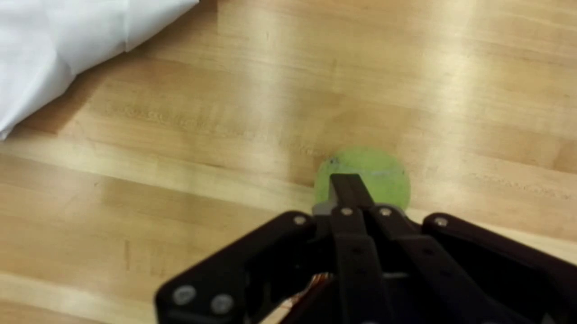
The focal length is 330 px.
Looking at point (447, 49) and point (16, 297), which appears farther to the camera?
point (16, 297)

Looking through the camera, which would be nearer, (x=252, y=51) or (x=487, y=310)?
(x=487, y=310)

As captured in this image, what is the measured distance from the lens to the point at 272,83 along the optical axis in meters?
0.259

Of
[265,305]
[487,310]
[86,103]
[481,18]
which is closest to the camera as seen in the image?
[487,310]

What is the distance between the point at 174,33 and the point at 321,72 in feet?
0.389

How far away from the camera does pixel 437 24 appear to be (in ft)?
0.810

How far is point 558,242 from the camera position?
0.842 ft

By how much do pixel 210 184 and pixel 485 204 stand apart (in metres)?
0.218

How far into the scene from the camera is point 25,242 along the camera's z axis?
0.287 meters

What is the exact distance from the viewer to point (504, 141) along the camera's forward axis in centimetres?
25.2

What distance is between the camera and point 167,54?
261mm

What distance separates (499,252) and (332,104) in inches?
6.84

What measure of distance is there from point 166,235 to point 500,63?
295mm

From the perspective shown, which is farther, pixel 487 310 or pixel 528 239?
pixel 528 239

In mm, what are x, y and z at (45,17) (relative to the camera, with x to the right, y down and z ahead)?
(-168, -100, 228)

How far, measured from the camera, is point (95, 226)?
0.922ft

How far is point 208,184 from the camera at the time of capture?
270 millimetres

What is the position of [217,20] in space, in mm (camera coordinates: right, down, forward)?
(-56, -110, 256)

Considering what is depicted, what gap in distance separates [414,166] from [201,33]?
0.644ft

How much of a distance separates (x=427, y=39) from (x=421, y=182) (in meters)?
0.109

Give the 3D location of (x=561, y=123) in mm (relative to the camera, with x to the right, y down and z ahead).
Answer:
(205, -29, 248)

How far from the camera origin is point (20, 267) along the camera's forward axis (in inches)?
11.43

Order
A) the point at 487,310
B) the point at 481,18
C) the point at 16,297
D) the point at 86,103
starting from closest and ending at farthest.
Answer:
the point at 487,310 → the point at 481,18 → the point at 86,103 → the point at 16,297
